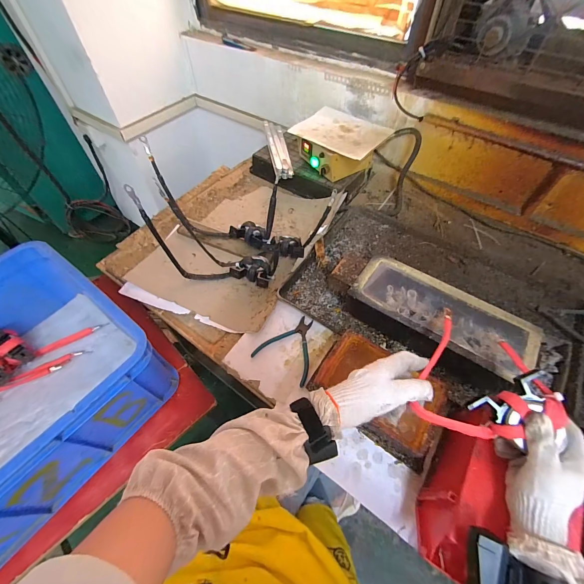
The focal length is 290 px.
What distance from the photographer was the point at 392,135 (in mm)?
862

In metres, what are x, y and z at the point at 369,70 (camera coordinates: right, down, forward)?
(0.238, -0.681, 0.878)

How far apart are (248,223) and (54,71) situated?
1.11 metres

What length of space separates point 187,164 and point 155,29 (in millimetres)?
543

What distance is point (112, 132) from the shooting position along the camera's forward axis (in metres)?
1.18

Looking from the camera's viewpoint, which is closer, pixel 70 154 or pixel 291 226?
pixel 291 226

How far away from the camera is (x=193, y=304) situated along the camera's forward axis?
2.318ft

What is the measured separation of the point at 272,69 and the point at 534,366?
3.823 ft

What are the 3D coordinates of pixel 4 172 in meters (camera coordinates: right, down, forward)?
(-1.637, -0.680, 1.628)

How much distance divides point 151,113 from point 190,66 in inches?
10.21

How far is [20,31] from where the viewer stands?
1.06 m

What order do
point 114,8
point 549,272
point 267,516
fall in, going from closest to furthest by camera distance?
1. point 267,516
2. point 549,272
3. point 114,8

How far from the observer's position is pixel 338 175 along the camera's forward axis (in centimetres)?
84.6

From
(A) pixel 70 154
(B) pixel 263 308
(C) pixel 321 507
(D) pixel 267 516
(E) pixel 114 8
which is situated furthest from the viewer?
(A) pixel 70 154

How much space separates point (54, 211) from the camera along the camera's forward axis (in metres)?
1.77

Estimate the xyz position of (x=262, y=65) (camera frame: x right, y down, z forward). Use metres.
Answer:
(-0.108, -0.826, 1.045)

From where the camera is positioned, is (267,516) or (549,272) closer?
(267,516)

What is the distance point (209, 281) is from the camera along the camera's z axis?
75.1 cm

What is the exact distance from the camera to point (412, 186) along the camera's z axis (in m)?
0.93

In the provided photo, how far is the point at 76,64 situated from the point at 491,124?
1.39m

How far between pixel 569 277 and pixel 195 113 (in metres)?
1.57

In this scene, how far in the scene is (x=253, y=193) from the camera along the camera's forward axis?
944mm

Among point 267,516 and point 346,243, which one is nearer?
point 267,516
